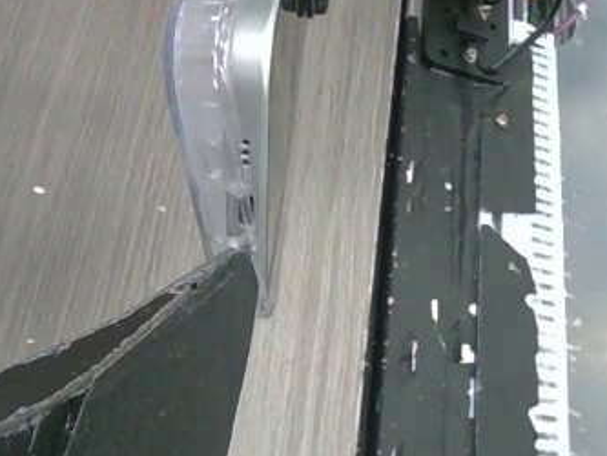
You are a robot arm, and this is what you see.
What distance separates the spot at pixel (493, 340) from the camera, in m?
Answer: 0.493 m
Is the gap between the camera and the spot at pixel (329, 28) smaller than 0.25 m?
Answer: no
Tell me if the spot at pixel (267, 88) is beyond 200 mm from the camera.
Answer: no
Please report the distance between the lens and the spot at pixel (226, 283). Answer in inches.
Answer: 5.4 in
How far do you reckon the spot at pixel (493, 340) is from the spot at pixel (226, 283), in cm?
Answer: 38.6 cm
